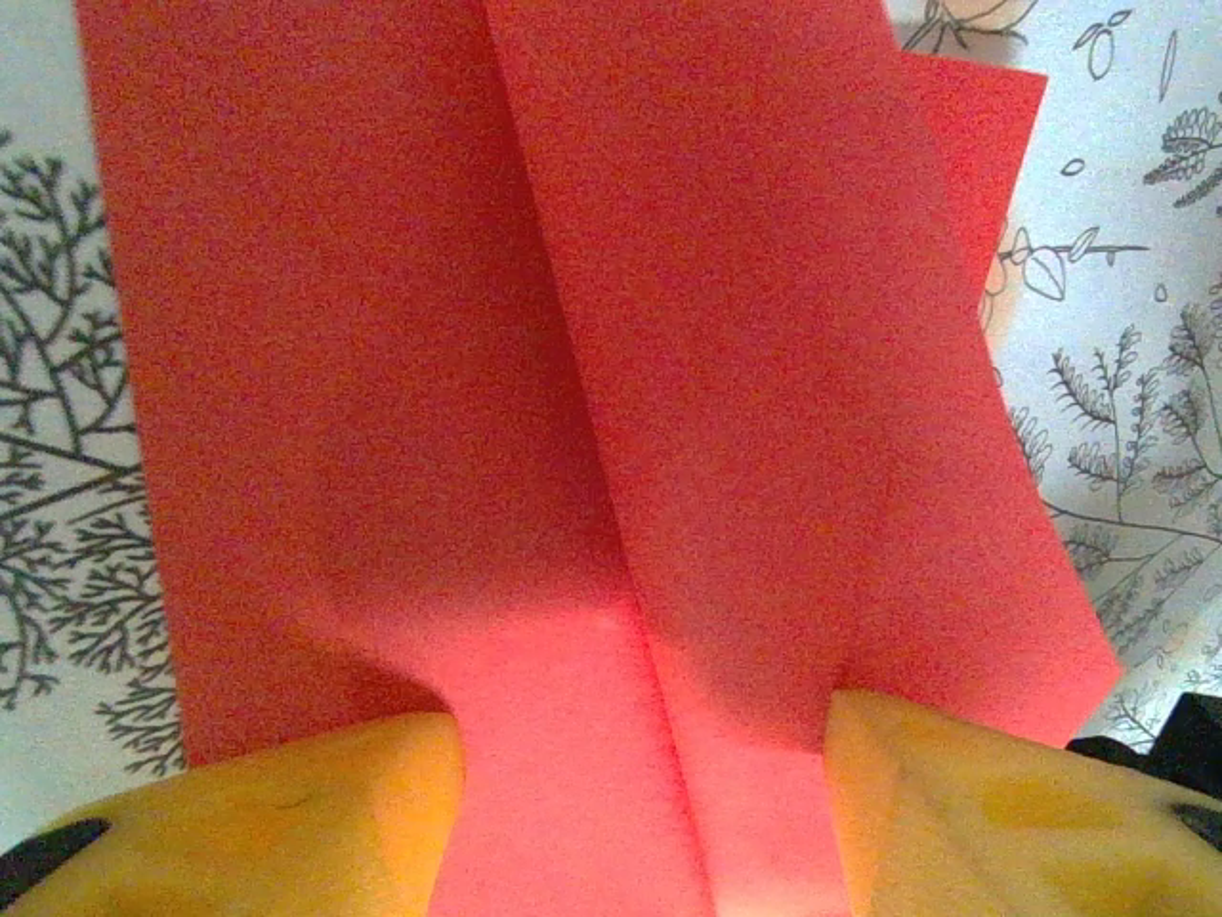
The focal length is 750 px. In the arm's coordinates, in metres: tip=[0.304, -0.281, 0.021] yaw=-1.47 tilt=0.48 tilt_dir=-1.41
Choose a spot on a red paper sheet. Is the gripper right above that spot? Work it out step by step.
Red paper sheet: at (384, 520)
Where the gripper would land: (621, 718)
Offset right in the picture ≈ -0.024 m
Offset up in the picture ≈ 0.034 m
Picture right, in the arm's axes = (cos(yaw), sin(yaw)) = (cos(-1.47), sin(-1.47)) = (0.101, -0.995)
Picture up, in the arm's axes = (-sin(yaw), cos(yaw)) = (0.995, 0.101)
Move = offset right * picture right + offset up * picture up = -0.024 * (0.101, -0.995) + 0.034 * (0.995, 0.101) = (0.031, 0.027) m
Goal = tip + move = (0.304, -0.281) + (0.031, 0.027) = (0.335, -0.254) m
Distance to move = sqrt(0.031^2 + 0.027^2) = 0.041 m
Lined up (within 0.02 m)? 0.041 >= 0.02, so no
